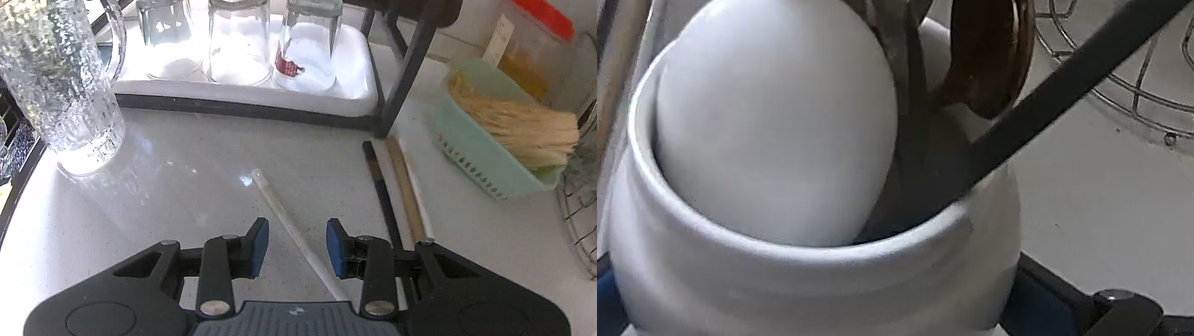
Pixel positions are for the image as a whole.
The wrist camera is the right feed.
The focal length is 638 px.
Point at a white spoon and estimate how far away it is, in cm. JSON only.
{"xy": [775, 111], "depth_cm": 8.7}
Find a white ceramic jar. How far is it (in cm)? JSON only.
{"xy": [801, 293], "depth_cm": 8.1}
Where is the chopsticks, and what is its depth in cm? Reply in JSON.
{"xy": [619, 57], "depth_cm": 31.2}
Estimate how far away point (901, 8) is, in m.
0.093
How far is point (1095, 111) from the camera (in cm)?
28.8
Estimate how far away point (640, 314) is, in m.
0.096
